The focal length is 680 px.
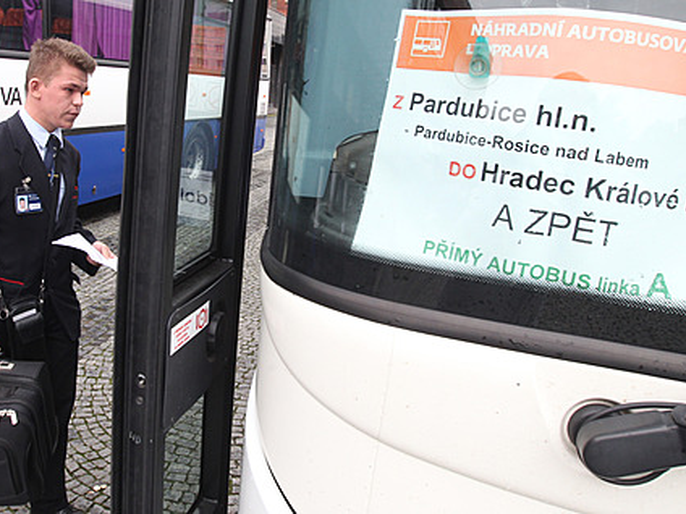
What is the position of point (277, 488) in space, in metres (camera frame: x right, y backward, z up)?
(-0.15, -1.58, -0.54)

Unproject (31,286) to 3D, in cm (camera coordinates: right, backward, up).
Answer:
(-115, -244, -11)

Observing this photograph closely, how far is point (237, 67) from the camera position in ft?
6.24

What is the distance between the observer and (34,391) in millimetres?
2137

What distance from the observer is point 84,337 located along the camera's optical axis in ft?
15.4

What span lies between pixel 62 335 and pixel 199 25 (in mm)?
1516

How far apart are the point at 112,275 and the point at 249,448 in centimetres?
487

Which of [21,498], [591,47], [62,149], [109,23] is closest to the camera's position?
[591,47]

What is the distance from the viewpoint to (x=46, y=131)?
2.44m

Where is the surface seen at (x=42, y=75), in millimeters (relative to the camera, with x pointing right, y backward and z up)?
(-1082, -2383, 657)

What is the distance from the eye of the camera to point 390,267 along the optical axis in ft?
4.29

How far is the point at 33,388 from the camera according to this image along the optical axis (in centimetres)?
214

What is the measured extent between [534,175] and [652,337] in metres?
0.33

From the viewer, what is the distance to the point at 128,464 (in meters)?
1.62

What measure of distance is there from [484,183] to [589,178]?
0.56 feet

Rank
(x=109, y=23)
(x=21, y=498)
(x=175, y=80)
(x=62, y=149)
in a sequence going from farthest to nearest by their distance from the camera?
(x=109, y=23), (x=62, y=149), (x=21, y=498), (x=175, y=80)

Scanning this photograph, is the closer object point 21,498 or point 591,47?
point 591,47

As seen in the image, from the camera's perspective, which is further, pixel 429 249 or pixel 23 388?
pixel 23 388

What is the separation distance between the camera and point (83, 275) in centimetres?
616

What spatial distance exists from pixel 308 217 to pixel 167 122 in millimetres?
359

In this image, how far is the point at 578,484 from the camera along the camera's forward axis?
1154 mm

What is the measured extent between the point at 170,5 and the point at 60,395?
6.20 ft

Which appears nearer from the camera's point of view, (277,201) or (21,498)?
(277,201)
